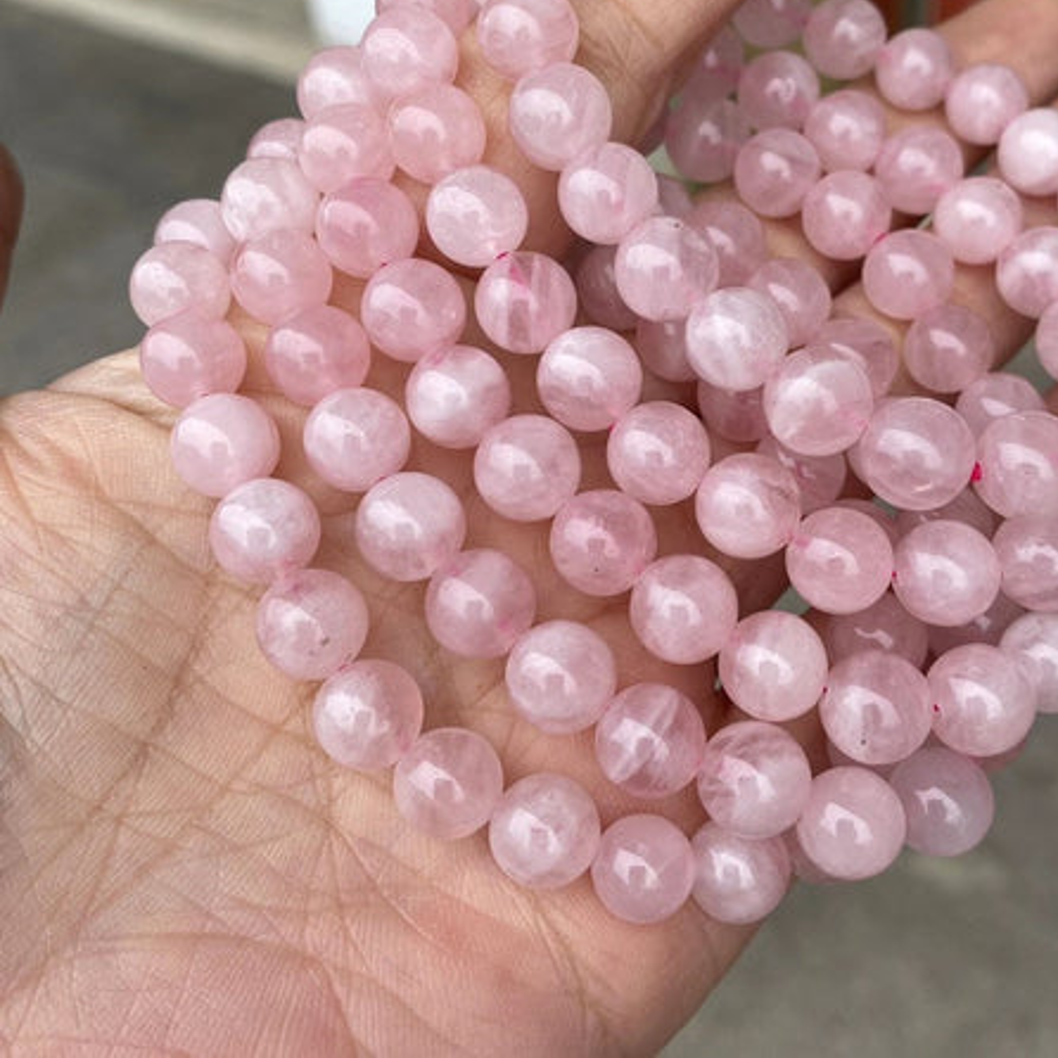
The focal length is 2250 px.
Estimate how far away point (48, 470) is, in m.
0.207
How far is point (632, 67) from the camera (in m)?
0.227
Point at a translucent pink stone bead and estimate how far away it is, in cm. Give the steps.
Pixel: (916, 454)
Edges: (857, 444), (973, 461)
Apparent size = √((973 - 857)² + (461 - 444)²) = 117 px
Physical size ≈ 1.0 cm
Distance from the camera = focal length × physical size / apparent size = 2250 × 1.0 / 117 = 19.2 cm
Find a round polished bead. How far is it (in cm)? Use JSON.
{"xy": [449, 784], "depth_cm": 19.7}
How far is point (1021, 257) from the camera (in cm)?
23.1
